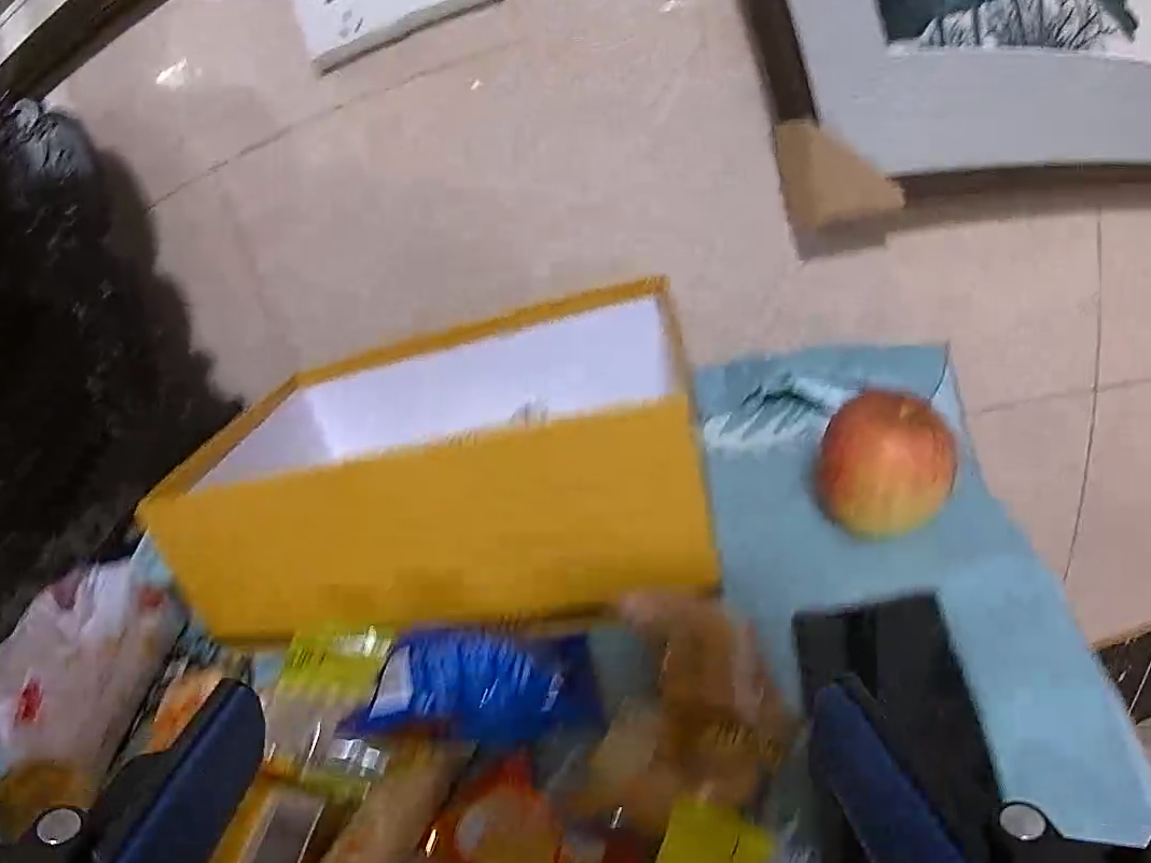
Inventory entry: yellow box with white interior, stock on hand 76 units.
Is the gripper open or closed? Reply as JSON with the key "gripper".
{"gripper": "open"}
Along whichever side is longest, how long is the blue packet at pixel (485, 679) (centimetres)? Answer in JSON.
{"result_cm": 9.6}
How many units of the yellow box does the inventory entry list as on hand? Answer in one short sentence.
The entry lists 76 units on hand.
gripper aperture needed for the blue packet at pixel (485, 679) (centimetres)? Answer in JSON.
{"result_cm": 5.0}
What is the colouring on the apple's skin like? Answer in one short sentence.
The apple's skin is a blend of red and yellow.
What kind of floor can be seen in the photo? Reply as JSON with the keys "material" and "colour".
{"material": "tile", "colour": "beige"}
